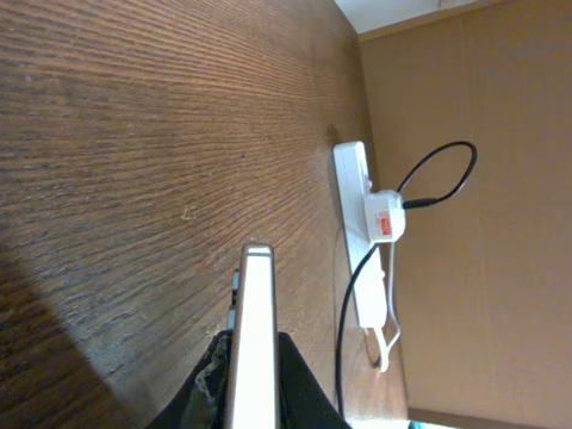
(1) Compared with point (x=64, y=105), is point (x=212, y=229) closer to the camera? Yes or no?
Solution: no
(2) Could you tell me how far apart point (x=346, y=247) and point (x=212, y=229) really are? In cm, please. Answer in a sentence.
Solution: The distance is about 26.8 cm.
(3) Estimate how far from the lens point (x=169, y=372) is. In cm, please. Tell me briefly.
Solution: Estimated at 13.1 cm.
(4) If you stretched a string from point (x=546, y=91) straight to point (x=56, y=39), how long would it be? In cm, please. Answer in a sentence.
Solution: I'd say 77.4 cm.
